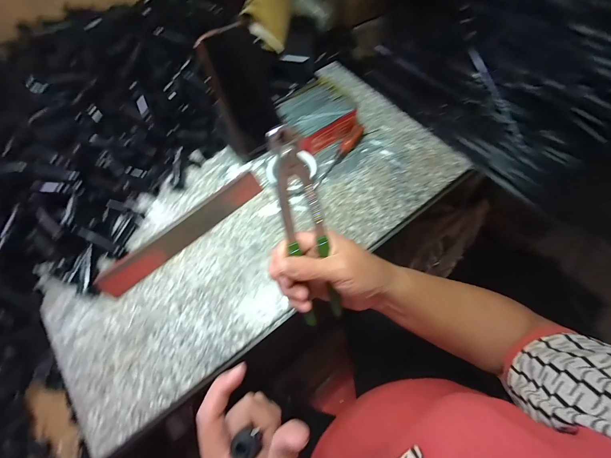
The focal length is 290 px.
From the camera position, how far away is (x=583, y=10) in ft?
1.43

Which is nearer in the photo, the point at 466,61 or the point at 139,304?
the point at 139,304

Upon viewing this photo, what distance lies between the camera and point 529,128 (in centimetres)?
47.2

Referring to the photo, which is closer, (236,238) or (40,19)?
(236,238)

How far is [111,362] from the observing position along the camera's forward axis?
357 mm

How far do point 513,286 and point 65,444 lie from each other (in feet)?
4.67

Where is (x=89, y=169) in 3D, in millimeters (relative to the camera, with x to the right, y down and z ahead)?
(-331, -91, 440)

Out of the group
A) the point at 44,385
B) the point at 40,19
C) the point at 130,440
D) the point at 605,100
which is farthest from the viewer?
the point at 40,19

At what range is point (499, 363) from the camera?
1.025 feet

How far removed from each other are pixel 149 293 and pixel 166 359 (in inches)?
3.68

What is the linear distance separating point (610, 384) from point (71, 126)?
676 millimetres

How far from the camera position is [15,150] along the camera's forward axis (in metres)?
0.41

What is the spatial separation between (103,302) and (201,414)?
274 millimetres

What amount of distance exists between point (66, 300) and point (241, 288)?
24.8 cm

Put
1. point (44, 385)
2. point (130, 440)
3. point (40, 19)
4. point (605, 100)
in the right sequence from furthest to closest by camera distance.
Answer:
point (40, 19) > point (605, 100) > point (44, 385) > point (130, 440)

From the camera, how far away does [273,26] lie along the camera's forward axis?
0.54m

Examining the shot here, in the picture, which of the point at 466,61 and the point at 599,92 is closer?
the point at 599,92

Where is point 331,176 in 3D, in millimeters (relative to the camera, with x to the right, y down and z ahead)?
(43, -85, 468)

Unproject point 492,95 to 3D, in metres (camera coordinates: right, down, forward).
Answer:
(0.317, -0.227, 0.485)

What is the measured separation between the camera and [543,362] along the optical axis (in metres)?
0.25

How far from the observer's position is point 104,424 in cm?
32.7

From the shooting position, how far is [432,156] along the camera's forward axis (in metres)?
0.48

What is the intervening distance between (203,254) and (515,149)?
0.52 metres
